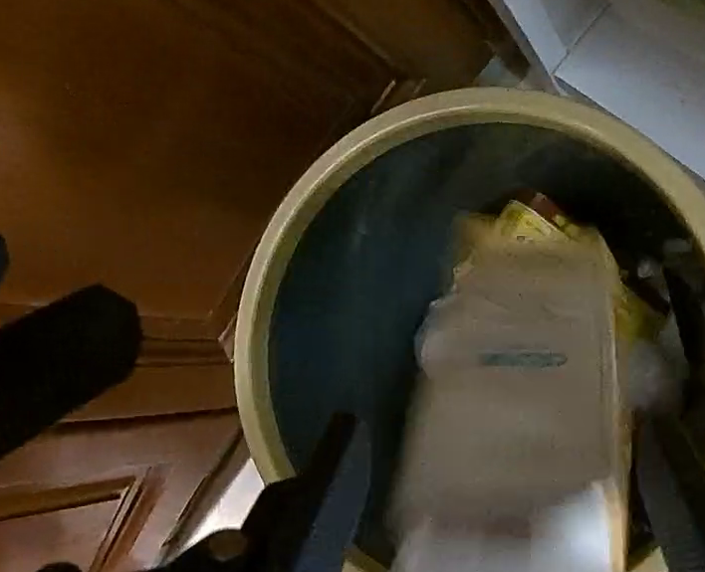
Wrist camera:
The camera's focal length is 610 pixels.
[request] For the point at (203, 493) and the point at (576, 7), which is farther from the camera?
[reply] The point at (203, 493)
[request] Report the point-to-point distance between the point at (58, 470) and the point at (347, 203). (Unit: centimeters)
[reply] 28.3 centimetres
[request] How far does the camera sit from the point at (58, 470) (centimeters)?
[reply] 38.6 centimetres
